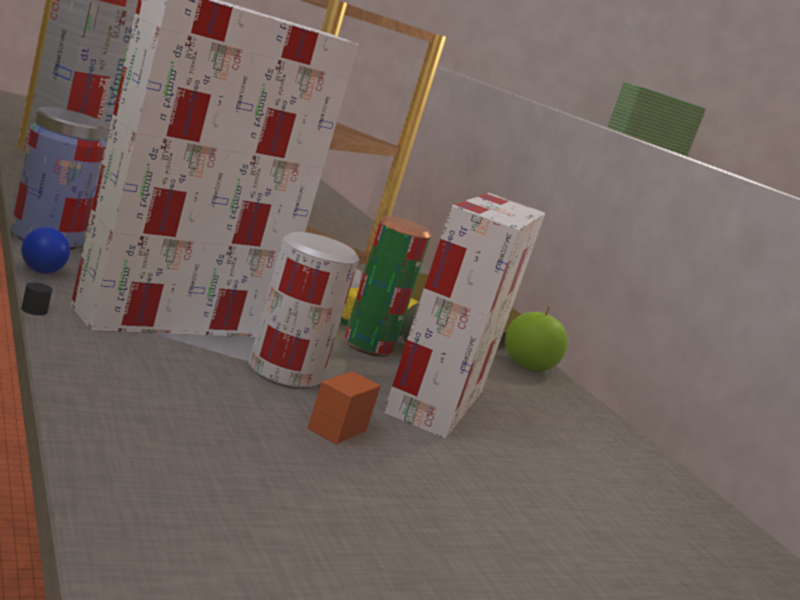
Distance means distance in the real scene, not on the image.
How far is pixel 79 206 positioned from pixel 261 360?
29.2 cm

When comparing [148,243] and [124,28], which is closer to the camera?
[148,243]

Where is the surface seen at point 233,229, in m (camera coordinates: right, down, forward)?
(-0.146, -0.062, 0.824)

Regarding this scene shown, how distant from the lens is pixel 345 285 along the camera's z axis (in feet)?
2.56

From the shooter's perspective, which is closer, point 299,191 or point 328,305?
point 328,305

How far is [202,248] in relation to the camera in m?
0.81

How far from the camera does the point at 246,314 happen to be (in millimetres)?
868

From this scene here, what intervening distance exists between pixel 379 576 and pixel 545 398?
44.7cm

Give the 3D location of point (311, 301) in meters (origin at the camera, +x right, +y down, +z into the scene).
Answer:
(-0.073, 0.001, 0.770)

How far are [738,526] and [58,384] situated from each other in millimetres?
571

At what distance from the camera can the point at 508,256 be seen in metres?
0.75

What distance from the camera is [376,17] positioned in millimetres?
1088

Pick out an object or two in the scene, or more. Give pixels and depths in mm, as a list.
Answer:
- jar (59,174): 917 mm
- can (303,310): 771 mm

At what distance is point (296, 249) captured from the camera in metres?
0.76

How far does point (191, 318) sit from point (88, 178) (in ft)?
0.70

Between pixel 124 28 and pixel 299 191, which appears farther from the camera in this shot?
pixel 124 28

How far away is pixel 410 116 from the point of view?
122.9cm

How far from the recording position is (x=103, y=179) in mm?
781
